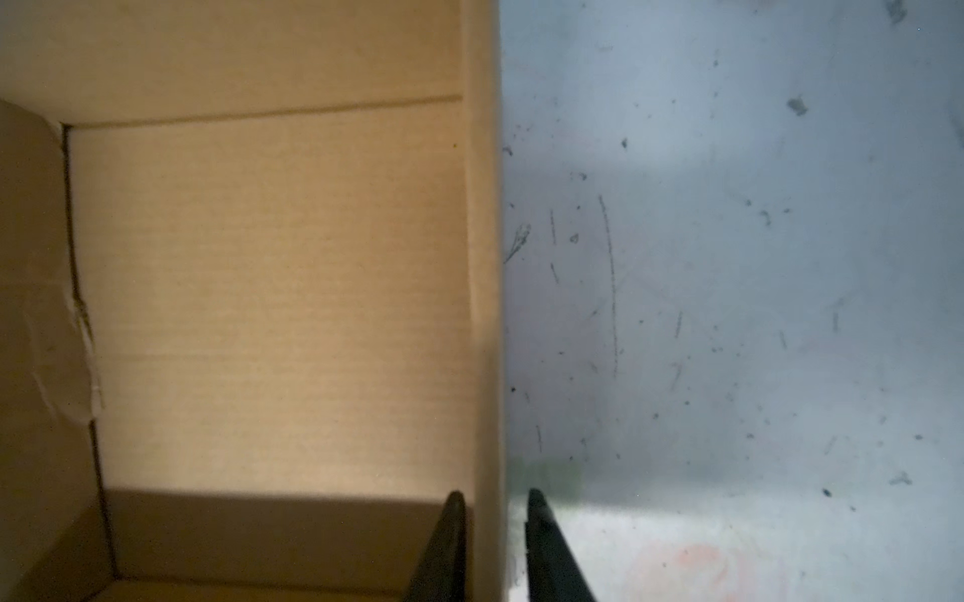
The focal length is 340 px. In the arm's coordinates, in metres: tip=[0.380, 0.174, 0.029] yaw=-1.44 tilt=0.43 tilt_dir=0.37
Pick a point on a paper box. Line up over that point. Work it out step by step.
Paper box: pixel (261, 286)
Spot straight below the gripper: (493, 476)
Gap right in the picture ≈ -0.076 m
Gap up in the picture ≈ 0.057 m
Picture right, in the arm's axes = (cos(yaw), sin(yaw)) = (cos(-1.44), sin(-1.44)) = (0.130, -0.991)
Picture up, in the arm's axes = (-sin(yaw), cos(yaw)) = (0.991, 0.130)
Move = gap right × picture right + gap up × picture up = -0.076 × (0.130, -0.991) + 0.057 × (0.991, 0.130) = (0.047, 0.083) m
New position = tip + move = (0.380, 0.174) + (0.047, 0.083) = (0.427, 0.257) m
Length of the move = √(0.047² + 0.083²) = 0.095 m
Lined up to begin with (within 0.02 m)? 0.095 ≥ 0.02, so no
